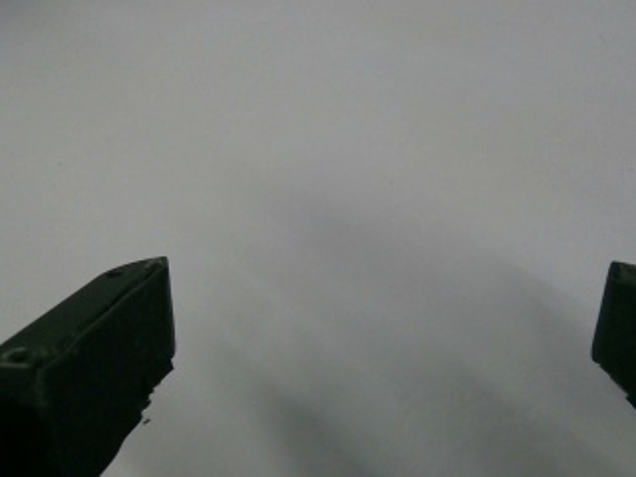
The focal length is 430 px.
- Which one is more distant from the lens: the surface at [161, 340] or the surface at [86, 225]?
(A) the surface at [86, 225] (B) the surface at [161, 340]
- (A)
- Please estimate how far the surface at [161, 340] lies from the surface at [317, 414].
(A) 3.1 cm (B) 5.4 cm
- (B)
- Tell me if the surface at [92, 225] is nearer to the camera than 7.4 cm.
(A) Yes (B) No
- (B)
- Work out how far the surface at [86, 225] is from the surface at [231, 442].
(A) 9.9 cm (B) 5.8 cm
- (A)
